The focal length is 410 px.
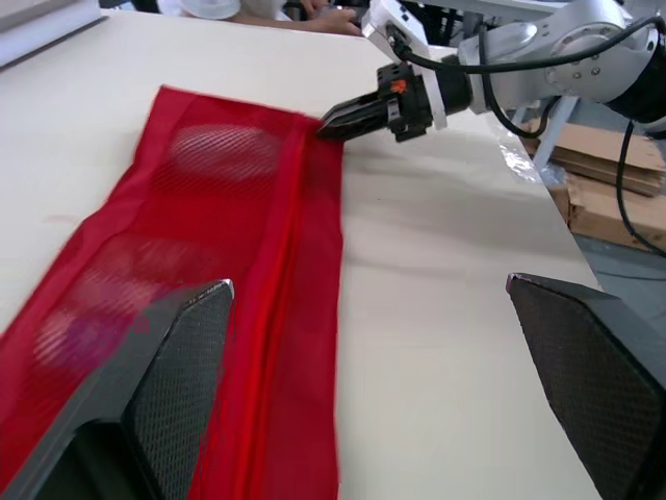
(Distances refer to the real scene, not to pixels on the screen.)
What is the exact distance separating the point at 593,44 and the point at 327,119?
19.8cm

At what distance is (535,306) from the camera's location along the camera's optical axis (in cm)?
9.1

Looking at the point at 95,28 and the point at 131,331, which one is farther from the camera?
the point at 95,28

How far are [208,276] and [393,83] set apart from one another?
0.199 metres

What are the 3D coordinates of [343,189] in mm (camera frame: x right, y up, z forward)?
(7, 52, 328)

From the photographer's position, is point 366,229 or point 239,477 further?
point 366,229

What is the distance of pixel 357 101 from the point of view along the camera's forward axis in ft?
1.110

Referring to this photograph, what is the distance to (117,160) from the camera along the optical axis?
0.319m

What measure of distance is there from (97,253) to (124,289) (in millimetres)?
35

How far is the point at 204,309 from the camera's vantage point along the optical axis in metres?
0.085

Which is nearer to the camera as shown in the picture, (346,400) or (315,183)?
(346,400)

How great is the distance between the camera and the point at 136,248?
246mm

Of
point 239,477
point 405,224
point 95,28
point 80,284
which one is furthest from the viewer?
point 95,28

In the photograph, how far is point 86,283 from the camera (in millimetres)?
223

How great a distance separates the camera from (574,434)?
7.5cm

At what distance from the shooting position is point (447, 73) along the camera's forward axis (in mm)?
299

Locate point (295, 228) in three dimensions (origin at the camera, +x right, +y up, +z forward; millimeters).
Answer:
(-27, 17, 274)

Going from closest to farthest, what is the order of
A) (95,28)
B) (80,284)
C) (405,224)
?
(80,284) < (405,224) < (95,28)

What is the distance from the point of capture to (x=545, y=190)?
36.5 cm

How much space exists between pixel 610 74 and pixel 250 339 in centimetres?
29.6

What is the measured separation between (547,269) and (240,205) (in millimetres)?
222

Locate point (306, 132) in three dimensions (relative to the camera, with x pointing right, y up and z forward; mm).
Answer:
(-25, 104, 350)

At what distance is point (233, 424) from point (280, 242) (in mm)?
116
